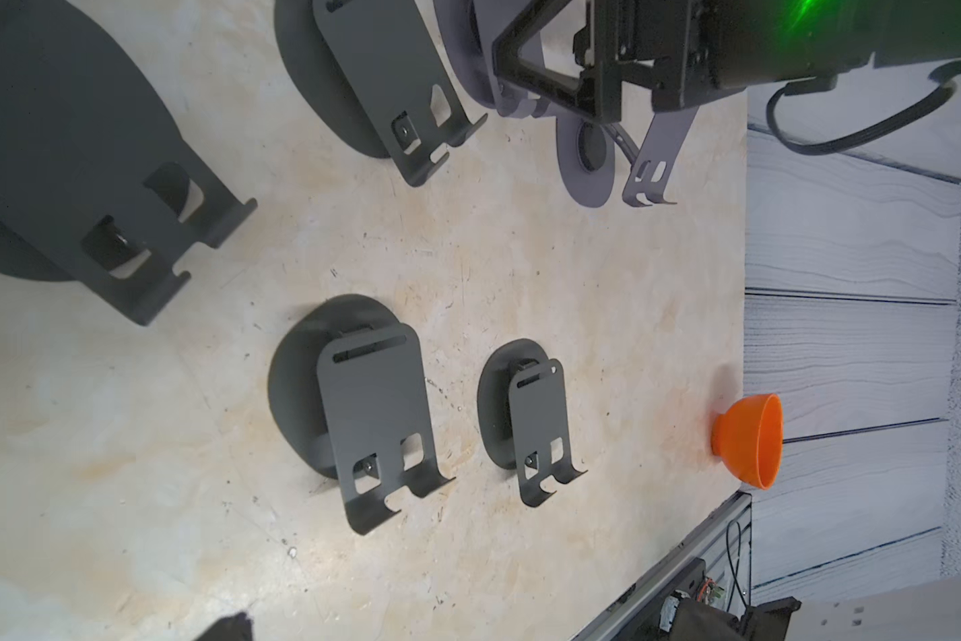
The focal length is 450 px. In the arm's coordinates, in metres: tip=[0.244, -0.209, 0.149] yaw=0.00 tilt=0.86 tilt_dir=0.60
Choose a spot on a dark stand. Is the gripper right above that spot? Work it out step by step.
Dark stand: pixel (3, 134)
Spot straight below the gripper: (235, 496)
Gap right in the picture ≈ -0.068 m
Gap up in the picture ≈ 0.114 m
Picture right, in the arm's axes = (cos(yaw), sin(yaw)) = (cos(0.00), sin(0.00)) = (1.000, 0.000)
Picture up, in the arm's axes = (-sin(yaw), cos(yaw)) = (0.000, 1.000)
Move = gap right · picture right + gap up · picture up = -0.068 · (1.000, 0.000) + 0.114 · (0.000, 1.000) = (-0.068, 0.114) m
New position = tip + move = (0.244, -0.209) + (-0.068, 0.114) = (0.176, -0.095) m
Length of the move = √((-0.068)² + 0.114²) = 0.133 m
Lined up (within 0.02 m)? 0.133 ≥ 0.02, so no
